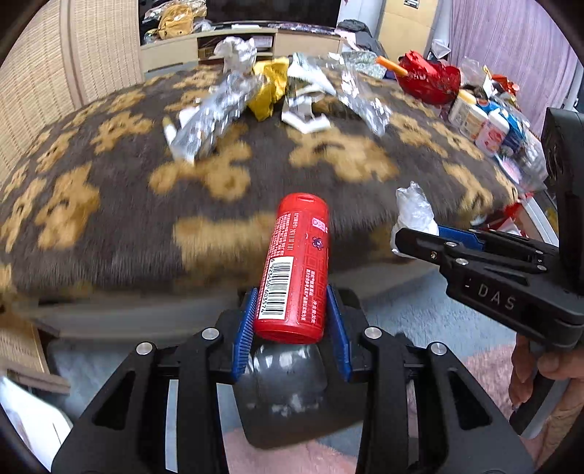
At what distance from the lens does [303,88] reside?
0.758 ft

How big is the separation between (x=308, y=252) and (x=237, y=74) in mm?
208

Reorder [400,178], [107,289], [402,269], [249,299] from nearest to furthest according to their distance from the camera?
[249,299] → [107,289] → [400,178] → [402,269]

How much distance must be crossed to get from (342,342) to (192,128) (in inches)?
8.22

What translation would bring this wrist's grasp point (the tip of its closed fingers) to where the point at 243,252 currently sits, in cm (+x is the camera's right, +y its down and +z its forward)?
(-3.5, -2.2, 3.0)

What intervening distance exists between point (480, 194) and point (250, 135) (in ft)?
1.026

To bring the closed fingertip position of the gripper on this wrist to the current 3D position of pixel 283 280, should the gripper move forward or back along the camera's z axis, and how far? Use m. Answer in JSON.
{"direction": "back", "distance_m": 0.025}

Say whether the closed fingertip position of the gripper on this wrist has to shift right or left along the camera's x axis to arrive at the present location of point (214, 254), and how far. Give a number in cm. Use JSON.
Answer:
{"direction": "left", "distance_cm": 5.6}

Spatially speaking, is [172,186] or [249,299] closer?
[249,299]

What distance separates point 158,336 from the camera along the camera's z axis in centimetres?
40.5

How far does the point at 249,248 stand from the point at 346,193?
0.308 feet

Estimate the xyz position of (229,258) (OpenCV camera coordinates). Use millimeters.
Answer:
(-46, 17, 160)

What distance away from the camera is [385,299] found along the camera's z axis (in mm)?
548

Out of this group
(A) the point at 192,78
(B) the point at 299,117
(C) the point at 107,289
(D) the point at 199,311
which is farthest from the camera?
(A) the point at 192,78

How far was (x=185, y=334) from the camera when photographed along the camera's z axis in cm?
42.7

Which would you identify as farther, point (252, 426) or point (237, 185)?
point (252, 426)

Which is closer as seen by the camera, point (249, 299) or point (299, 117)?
point (249, 299)

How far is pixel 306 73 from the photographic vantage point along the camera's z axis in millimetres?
225

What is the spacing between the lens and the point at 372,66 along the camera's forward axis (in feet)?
4.033

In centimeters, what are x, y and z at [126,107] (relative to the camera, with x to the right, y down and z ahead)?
(-30.7, -23.6, 27.9)

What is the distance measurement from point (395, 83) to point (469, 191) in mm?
497

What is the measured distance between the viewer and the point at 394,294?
0.558 metres

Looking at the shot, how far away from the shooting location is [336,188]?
0.189 meters

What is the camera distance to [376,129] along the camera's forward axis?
25.2 cm

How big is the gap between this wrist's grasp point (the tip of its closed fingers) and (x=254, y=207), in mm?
72

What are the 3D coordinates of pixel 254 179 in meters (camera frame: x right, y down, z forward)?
(-0.032, -0.046, 0.184)

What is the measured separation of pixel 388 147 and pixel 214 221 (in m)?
0.217
